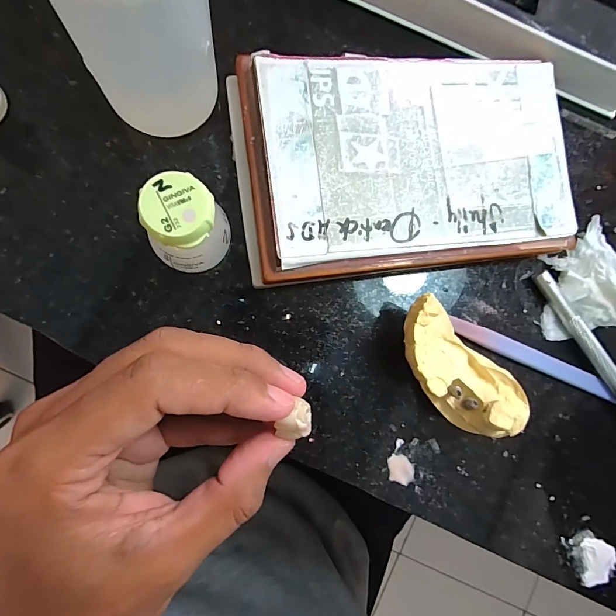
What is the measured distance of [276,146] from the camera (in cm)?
14.7

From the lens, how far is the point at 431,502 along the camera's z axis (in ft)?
0.573

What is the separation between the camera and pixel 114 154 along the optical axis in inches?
6.34

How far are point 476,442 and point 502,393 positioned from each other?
3.7 cm

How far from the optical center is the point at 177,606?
261 millimetres

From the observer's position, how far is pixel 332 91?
0.504ft

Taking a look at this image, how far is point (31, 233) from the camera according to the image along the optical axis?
0.153m

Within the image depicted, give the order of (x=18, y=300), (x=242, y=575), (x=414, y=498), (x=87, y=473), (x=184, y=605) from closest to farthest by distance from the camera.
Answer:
(x=87, y=473)
(x=18, y=300)
(x=414, y=498)
(x=184, y=605)
(x=242, y=575)

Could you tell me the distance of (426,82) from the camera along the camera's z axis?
162mm

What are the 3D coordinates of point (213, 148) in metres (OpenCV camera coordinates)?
(-0.043, -0.073, 0.166)

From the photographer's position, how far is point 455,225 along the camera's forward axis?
162 mm

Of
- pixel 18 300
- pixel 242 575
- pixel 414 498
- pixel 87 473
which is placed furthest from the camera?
pixel 242 575

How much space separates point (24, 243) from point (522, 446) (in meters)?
0.249

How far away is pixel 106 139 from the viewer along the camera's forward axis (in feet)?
0.527

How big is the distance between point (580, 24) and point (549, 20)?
1.8 cm

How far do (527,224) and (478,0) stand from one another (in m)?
0.108

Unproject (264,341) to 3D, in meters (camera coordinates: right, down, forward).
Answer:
(-0.020, 0.015, 0.166)

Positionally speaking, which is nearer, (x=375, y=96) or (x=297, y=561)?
(x=375, y=96)

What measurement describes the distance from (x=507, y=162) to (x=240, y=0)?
0.486ft

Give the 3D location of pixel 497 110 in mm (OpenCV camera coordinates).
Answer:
(88, -92, 170)

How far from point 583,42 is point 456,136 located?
88 millimetres

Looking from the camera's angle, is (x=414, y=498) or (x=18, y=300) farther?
(x=414, y=498)
